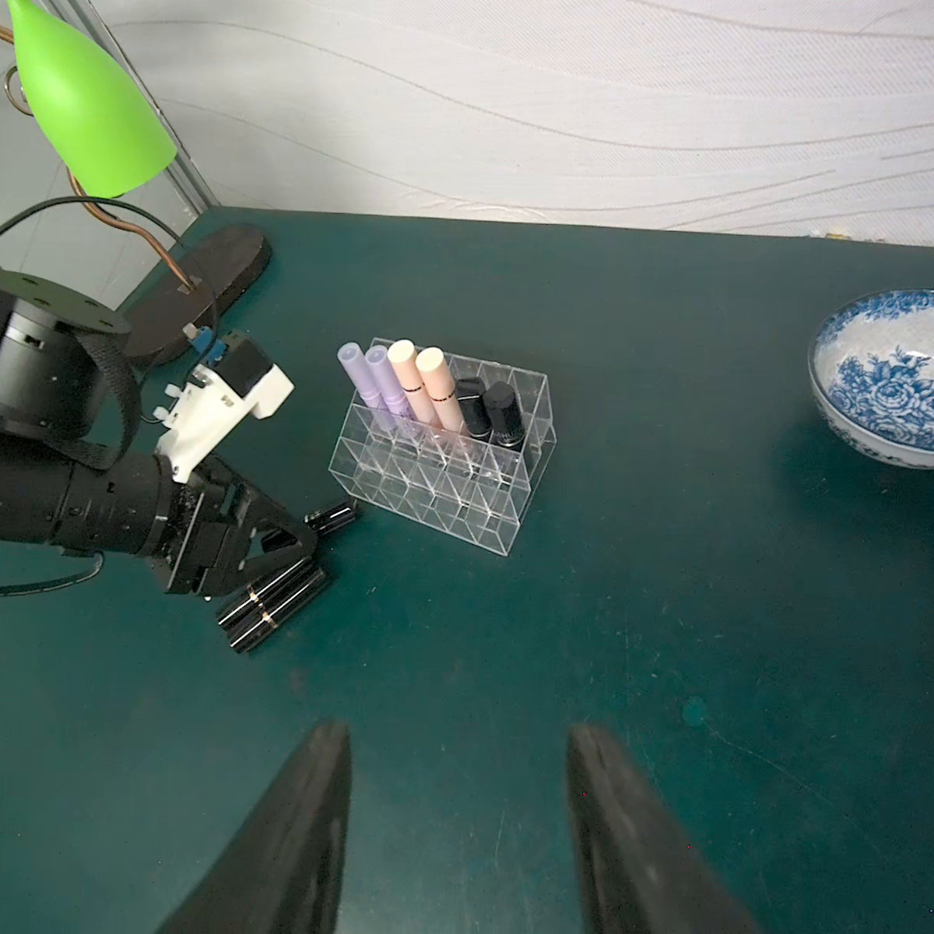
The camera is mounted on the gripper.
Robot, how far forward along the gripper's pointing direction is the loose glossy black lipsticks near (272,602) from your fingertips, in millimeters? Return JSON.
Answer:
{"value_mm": 234}
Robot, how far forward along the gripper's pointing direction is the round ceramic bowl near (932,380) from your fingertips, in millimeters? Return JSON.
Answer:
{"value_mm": 256}
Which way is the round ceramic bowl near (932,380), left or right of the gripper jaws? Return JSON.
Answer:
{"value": "right"}
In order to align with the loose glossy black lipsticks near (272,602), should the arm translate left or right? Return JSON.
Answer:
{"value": "left"}
